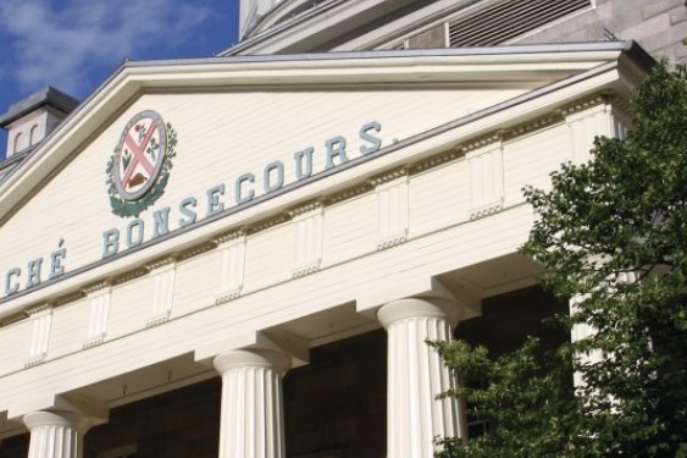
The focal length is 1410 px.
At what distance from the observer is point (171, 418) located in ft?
92.1

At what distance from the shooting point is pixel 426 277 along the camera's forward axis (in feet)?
66.6

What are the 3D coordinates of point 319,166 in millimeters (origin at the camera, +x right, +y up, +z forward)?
(-389, 989, 22480)

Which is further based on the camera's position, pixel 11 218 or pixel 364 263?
pixel 11 218

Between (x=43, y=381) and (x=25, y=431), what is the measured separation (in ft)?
9.58

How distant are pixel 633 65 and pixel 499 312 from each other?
554 cm

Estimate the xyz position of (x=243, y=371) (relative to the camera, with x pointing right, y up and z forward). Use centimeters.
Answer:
(-156, -223, 2197)

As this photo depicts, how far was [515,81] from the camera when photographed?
817 inches

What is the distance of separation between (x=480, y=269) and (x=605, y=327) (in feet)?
19.6

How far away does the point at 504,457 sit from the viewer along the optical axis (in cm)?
1397

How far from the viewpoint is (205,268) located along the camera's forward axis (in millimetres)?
23321

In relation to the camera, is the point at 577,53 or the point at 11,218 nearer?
the point at 577,53

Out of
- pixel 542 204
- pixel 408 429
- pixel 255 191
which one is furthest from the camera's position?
pixel 255 191

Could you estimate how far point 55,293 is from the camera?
2504cm

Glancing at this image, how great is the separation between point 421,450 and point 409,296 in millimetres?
2329

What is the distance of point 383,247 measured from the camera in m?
21.0

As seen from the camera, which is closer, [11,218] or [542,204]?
[542,204]

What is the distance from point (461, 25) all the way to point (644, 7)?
4.35m

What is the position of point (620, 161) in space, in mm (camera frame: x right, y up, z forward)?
(2792, 677, 14419)

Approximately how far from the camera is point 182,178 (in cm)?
2452

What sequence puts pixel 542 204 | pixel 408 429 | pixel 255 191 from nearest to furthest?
1. pixel 542 204
2. pixel 408 429
3. pixel 255 191

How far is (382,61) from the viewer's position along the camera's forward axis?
2186 centimetres

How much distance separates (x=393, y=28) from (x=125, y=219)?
790cm
